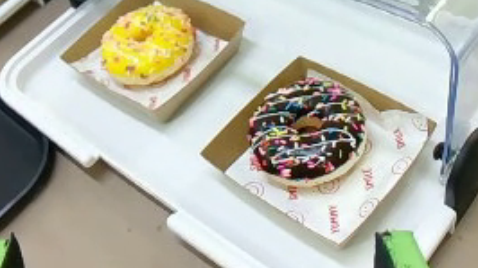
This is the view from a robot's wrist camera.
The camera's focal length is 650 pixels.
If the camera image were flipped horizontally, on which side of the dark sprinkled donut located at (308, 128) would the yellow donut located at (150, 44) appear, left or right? right
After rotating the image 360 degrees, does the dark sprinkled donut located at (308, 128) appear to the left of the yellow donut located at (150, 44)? no
